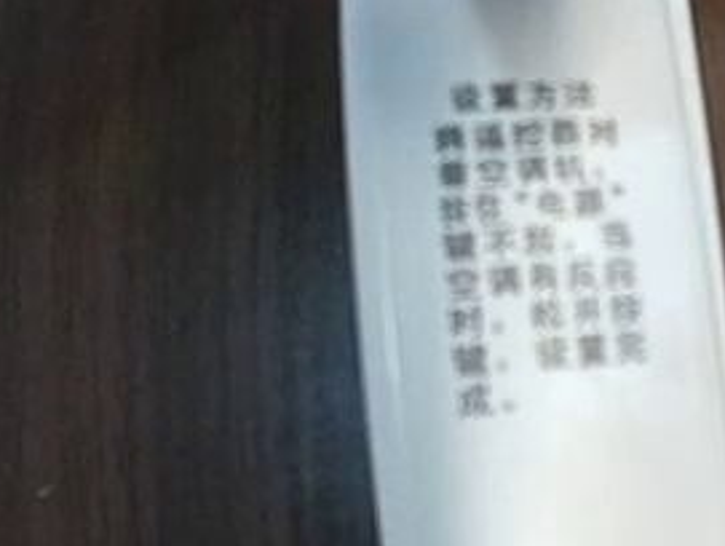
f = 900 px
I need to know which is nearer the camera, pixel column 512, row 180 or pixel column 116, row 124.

pixel column 512, row 180

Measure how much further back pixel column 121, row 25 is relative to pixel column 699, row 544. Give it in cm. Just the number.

6.4

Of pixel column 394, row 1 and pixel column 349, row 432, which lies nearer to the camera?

pixel column 394, row 1

